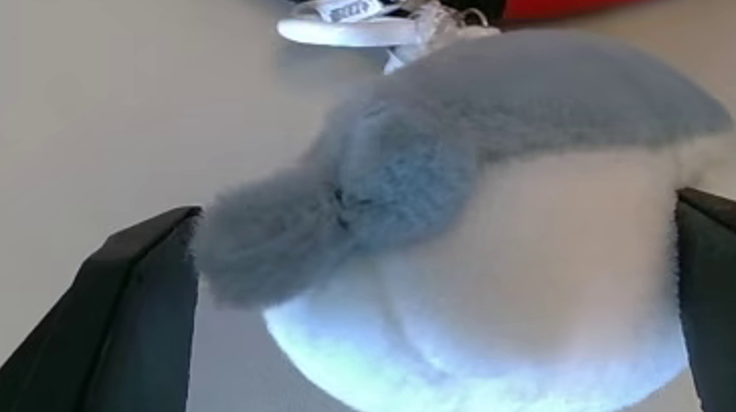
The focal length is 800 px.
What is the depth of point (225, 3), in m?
0.197
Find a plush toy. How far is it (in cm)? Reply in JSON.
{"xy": [462, 257], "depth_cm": 11.4}
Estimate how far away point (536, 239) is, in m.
0.115
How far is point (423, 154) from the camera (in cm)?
10.9
